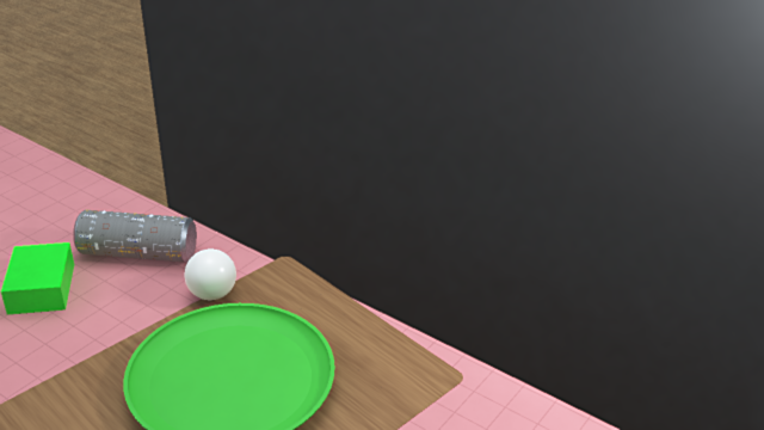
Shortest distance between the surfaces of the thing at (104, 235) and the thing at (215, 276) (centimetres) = 3.0 cm
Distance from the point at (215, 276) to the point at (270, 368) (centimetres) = 12.7 cm
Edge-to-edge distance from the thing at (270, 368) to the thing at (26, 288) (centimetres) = 12.1 cm
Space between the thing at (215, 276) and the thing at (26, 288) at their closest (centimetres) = 13.2 cm
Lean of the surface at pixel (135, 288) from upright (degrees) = 90°
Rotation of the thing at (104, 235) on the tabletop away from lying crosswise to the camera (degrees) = 6°
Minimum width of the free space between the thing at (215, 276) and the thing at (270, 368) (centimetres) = 1.3 cm
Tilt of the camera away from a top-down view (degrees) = 56°
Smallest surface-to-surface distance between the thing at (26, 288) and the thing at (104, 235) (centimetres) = 0.6 cm
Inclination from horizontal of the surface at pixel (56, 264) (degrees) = 0°
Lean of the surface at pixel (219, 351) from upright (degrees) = 90°
